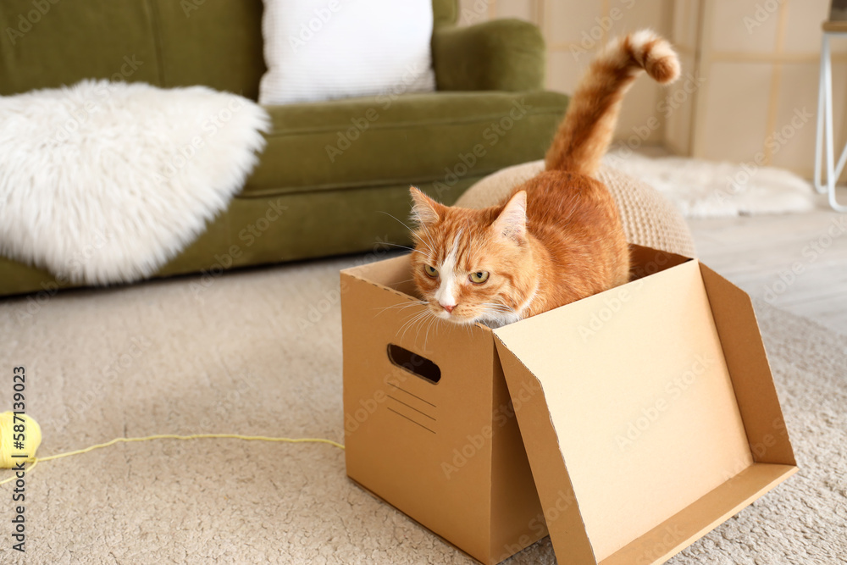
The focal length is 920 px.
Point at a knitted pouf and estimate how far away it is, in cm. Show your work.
Location: (625, 191)
Edge pixels: (476, 183), (688, 227)
Apparent size = √((688 − 476)² + (227 − 183)²) = 217 px
Actual size ≈ 41.1 cm
Distance from the camera = focal length × actual size / apparent size = 920 × 41.1 / 217 = 174.2 cm
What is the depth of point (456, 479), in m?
1.289
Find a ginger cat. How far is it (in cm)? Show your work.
Location: (540, 213)
Edge pixels: (456, 322), (670, 47)
Apparent size = √((670 − 456)² + (322 − 47)²) = 348 px
Actual size ≈ 51.4 cm
Distance from the camera = focal length × actual size / apparent size = 920 × 51.4 / 348 = 135.9 cm
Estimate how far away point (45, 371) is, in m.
1.792
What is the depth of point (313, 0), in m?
2.411
